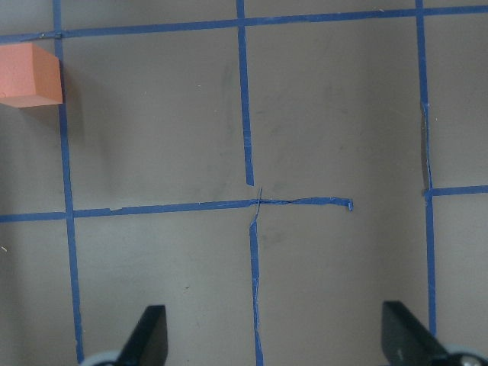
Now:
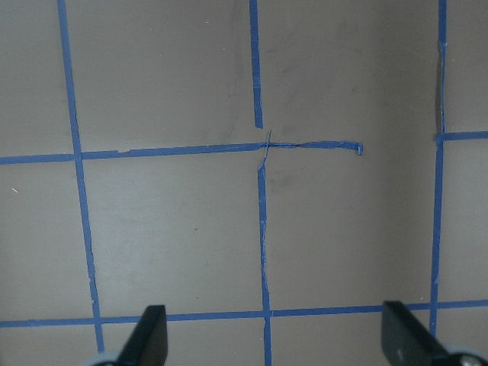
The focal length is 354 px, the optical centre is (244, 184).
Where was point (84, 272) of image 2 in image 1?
[70, 334]
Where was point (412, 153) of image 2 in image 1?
[401, 208]
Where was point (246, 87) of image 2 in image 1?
[237, 146]
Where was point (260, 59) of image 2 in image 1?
[250, 119]
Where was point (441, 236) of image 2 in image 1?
[437, 292]
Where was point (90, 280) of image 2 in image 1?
[77, 342]
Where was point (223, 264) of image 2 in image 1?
[215, 324]
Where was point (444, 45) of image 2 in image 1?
[427, 105]
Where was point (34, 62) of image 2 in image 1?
[31, 123]
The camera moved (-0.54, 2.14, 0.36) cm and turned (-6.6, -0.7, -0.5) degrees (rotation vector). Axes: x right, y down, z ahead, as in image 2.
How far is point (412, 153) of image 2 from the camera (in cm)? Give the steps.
In image 1: (401, 208)
Lens distortion: small
Without the rotation = (401, 208) rotated by (6.6, 0.7, 0.5) degrees = (406, 169)
Shift in y = 169 − 153 = 16 px
Pixels from centre = 169 − 184 = -15 px
Depth = (focal length × move down − pixels from centre × move ahead) / shift = (354 × 2.14 − (-15) × 0.36) / 16 = (757.56 − (-5.4)) / 16 = 762.96 / 16 = 47.7 cm
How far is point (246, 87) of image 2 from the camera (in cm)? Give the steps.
In image 1: (237, 146)
Lens distortion: small
Without the rotation = (237, 146) rotated by (6.6, 0.7, 0.5) degrees = (242, 104)
Shift in y = 104 − 87 = 17 px
Pixels from centre = 104 − 184 = -80 px
Depth = (focal length × move down − pixels from centre × move ahead) / shift = (354 × 2.14 − (-80) × 0.36) / 17 = (757.56 − (-28.8)) / 17 = 786.36 / 17 = 46.3 cm
